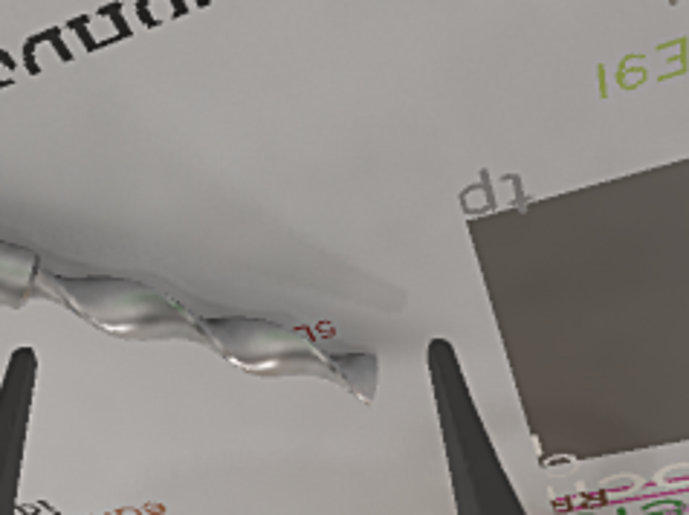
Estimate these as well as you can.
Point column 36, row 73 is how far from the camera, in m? 0.10 m
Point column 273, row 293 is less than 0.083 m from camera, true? No
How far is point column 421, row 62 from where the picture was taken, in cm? 10 cm
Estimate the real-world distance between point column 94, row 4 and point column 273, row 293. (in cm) 6 cm
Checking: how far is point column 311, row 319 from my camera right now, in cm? 14 cm
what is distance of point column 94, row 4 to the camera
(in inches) 4 in
